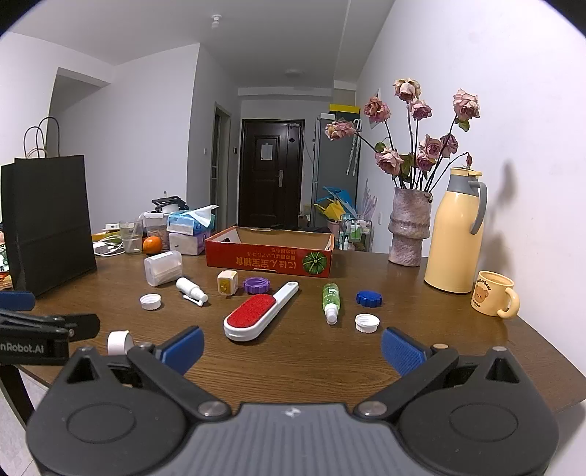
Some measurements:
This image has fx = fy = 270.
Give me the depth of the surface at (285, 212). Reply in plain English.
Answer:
5.05 m or so.
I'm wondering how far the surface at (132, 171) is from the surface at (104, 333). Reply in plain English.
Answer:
It comes to 3.17 m.
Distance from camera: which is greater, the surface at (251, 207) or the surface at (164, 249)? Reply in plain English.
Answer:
The surface at (251, 207) sits farther back.
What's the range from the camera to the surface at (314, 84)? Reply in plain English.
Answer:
Approximately 3.89 m.
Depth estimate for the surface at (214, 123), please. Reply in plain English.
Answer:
Roughly 3.39 m from the viewpoint.
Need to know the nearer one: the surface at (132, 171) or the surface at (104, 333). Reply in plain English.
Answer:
Should be the surface at (104, 333).
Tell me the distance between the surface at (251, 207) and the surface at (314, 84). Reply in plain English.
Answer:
Around 2.56 m.
